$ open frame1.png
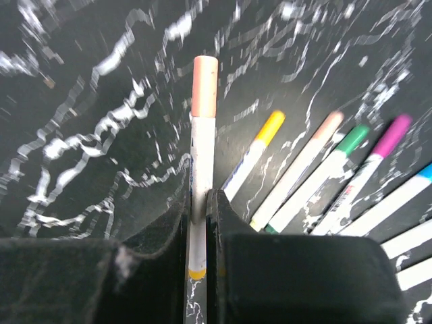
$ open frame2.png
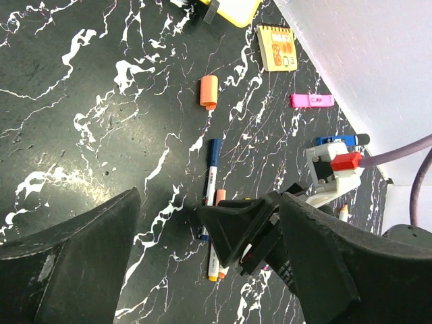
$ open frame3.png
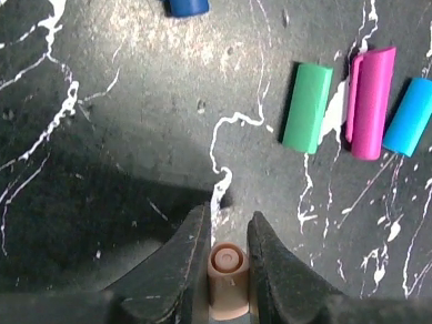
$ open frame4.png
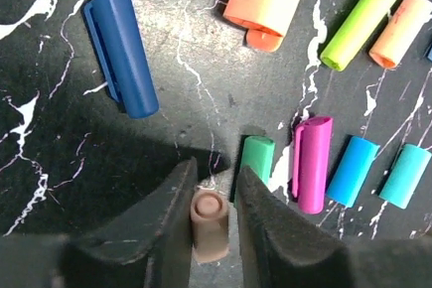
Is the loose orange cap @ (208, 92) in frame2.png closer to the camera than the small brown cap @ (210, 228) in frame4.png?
No.
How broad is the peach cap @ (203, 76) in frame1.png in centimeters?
1.2 cm.
